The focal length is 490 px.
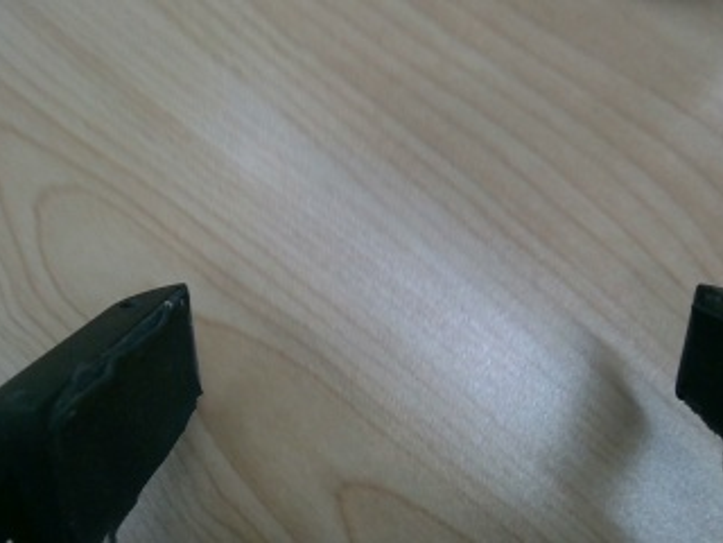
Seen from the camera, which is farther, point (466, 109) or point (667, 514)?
point (466, 109)

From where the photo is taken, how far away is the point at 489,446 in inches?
3.97

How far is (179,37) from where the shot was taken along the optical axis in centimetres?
14.5

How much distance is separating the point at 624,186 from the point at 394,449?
0.288 ft

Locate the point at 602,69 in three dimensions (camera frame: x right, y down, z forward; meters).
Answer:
(0.070, -0.059, 0.137)

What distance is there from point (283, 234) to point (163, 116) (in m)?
0.049

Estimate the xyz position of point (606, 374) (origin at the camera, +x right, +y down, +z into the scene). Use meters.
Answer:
(0.054, 0.023, 0.105)

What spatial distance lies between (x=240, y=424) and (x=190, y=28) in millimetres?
114

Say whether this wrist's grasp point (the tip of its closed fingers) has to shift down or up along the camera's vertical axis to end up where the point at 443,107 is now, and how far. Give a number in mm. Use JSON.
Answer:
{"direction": "up", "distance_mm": 53}

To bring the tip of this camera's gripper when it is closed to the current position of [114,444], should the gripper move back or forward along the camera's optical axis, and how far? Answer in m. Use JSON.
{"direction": "back", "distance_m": 0.045}

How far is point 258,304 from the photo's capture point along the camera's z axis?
0.114 meters

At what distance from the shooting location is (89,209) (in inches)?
4.89

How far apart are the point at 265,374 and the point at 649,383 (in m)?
0.085

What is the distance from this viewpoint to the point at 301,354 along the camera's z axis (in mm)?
109

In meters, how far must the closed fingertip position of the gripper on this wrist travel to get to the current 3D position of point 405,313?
0.006

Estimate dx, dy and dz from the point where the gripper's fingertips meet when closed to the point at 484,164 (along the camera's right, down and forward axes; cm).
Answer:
(1.6, -3.7, 1.5)

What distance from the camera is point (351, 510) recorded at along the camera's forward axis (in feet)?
0.319

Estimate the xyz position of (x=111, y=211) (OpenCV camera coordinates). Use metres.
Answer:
(-0.061, -0.015, 0.124)

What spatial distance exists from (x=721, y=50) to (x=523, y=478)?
13.8cm

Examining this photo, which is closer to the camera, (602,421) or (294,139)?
(602,421)

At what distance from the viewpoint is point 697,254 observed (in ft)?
0.378

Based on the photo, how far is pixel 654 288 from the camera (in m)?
0.112

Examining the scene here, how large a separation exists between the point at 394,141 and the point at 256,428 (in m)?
0.078

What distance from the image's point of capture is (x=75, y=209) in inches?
4.90
